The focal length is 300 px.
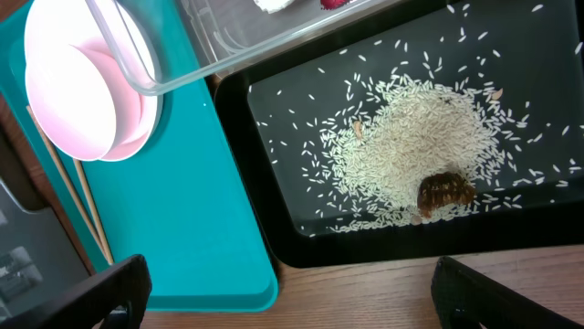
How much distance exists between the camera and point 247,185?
11.09 inches

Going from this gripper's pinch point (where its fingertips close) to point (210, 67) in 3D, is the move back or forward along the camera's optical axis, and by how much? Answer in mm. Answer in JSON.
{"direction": "forward", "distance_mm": 79}

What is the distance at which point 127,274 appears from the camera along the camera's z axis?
83mm

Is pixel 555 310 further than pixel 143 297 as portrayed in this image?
Yes

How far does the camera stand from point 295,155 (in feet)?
0.939

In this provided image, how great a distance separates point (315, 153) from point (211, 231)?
0.556 feet

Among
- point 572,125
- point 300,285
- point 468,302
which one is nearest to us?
point 468,302

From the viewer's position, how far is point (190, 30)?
0.271 metres

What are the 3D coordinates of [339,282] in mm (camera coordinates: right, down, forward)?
(55, 130, 321)

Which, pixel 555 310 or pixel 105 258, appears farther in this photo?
pixel 105 258

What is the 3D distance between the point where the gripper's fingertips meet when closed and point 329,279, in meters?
0.251

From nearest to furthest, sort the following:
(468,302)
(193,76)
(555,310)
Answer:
(468,302) → (193,76) → (555,310)

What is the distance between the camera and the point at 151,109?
310 mm

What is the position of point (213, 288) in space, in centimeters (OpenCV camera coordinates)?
(-10.0, 16.5, 39.1)

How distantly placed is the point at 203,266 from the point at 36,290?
260 millimetres

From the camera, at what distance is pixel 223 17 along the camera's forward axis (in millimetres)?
263

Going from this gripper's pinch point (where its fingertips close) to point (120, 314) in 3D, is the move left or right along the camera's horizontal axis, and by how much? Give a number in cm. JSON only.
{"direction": "left", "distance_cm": 4.7}

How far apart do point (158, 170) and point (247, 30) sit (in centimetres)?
19.8

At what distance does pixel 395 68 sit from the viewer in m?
0.231

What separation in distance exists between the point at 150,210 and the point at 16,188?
8.89 inches

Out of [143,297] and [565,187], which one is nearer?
[143,297]

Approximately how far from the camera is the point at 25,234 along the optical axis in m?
0.425

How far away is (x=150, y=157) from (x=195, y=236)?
0.363 feet

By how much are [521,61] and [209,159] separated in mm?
284

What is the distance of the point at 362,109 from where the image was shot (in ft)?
0.820

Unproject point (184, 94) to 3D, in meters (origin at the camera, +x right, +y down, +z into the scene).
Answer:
(-0.109, -0.071, 0.308)

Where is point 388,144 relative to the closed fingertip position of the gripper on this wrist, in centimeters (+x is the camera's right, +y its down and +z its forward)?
(8.3, -5.0, 15.3)
